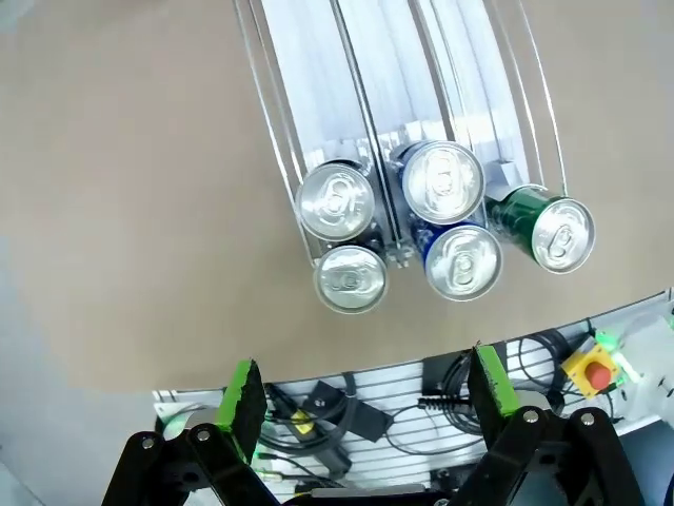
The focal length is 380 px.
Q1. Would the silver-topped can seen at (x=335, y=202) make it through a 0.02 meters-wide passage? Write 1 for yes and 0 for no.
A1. 0

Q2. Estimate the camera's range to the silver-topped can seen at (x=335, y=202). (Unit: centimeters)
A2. I'd estimate 25 centimeters.

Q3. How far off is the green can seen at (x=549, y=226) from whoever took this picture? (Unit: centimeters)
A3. 23 centimeters from the camera.

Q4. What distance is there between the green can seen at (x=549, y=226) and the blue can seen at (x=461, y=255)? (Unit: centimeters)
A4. ~6 centimeters

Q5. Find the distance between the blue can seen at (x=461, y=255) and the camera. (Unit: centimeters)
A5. 24 centimeters from the camera.

